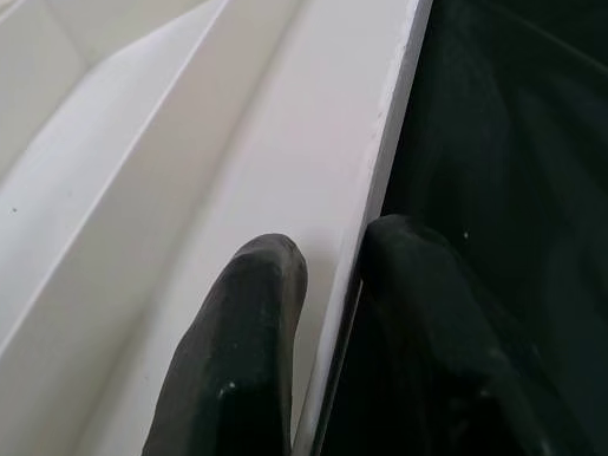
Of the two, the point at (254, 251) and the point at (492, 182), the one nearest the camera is the point at (254, 251).
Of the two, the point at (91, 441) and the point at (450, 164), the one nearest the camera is the point at (91, 441).
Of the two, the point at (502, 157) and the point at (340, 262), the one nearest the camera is the point at (340, 262).
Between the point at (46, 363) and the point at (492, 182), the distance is 0.11 m.
